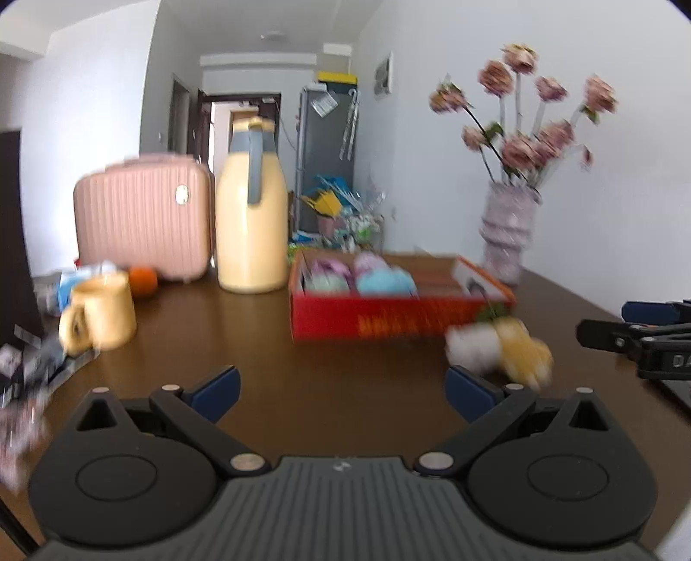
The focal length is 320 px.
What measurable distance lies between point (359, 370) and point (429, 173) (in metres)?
1.413

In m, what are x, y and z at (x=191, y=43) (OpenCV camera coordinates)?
(-1.862, -2.997, 2.747)

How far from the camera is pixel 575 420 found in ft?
0.232

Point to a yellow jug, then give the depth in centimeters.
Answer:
(251,216), 52.1 centimeters

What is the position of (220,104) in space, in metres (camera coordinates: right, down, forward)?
(-1.883, -2.800, 4.039)

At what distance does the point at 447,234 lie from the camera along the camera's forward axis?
141.4 centimetres

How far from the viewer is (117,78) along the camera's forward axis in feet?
5.832

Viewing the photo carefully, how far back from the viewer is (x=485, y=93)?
994 millimetres

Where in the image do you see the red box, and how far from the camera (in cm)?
(389,319), 41.7 cm

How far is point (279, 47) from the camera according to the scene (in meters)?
3.280

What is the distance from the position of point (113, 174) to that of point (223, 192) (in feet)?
0.760

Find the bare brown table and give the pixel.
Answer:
[216, 345]

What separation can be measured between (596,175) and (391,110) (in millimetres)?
1704

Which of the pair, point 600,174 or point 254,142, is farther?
point 600,174

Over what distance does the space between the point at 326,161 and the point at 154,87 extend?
185.5cm

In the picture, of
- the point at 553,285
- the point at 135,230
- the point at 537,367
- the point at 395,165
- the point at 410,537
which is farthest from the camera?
the point at 395,165

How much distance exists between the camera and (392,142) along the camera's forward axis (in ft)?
6.594

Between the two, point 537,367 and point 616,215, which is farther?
point 616,215

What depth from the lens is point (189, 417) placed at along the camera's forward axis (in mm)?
75

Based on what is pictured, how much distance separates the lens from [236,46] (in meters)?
3.111
